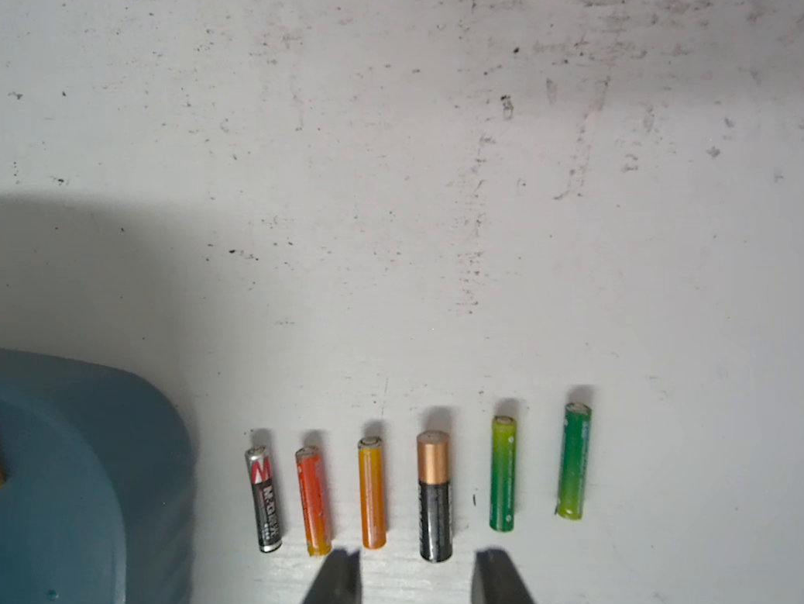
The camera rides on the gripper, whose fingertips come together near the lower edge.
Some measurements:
* **tool tip to the orange battery at (369, 450) along axis:** 10 centimetres.
* **the slim green cylindrical battery at (503, 428) left/right of gripper:** Right.
* **lateral move to align with the dark teal storage box at (59, 570):** Left: 17 centimetres.
* **the orange battery at (369, 450) side relative to gripper (left/right):** Left.
